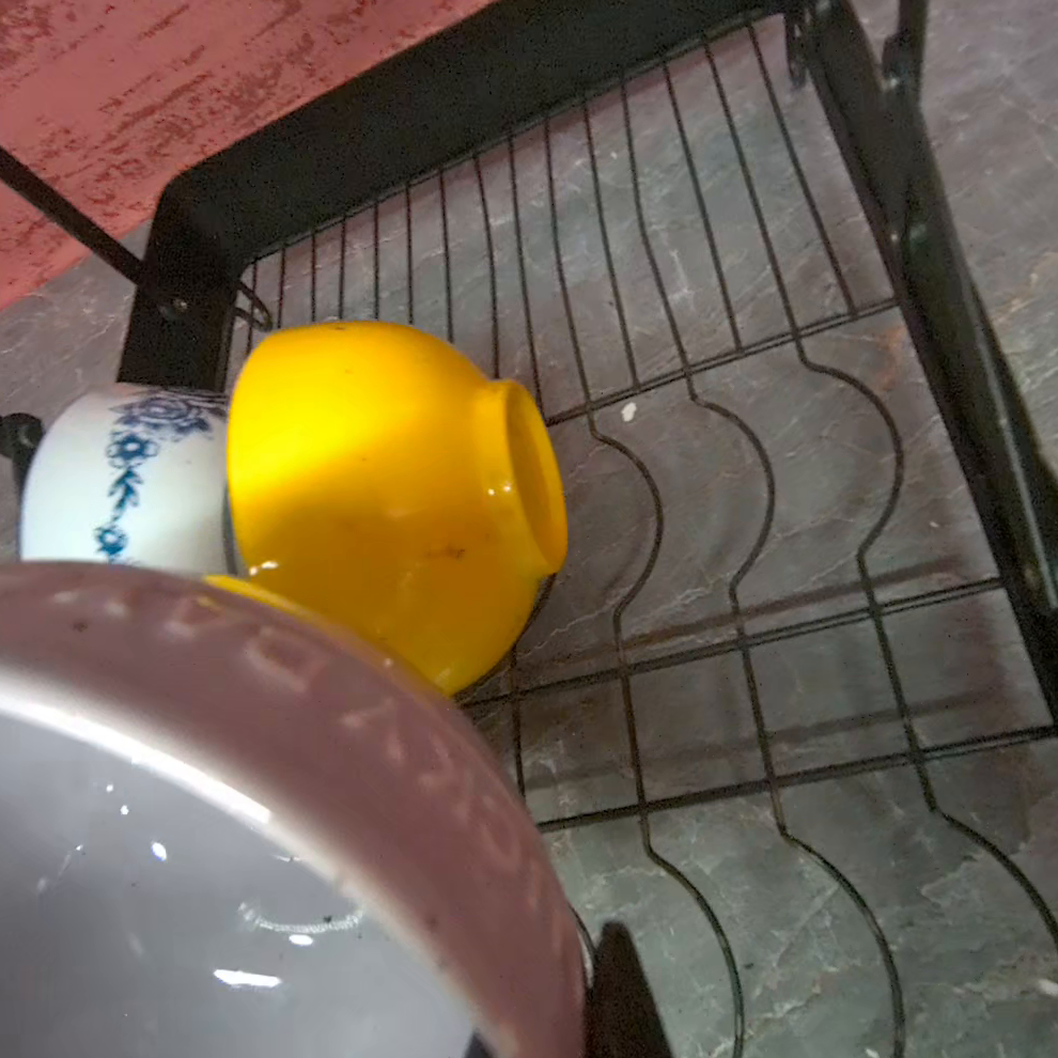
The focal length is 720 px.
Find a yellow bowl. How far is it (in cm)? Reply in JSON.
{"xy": [392, 471], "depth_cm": 16.8}
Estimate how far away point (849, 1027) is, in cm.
18.4
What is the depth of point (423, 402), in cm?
17.7
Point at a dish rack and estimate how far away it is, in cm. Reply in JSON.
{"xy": [820, 712], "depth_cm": 21.2}
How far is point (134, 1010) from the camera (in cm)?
11.5
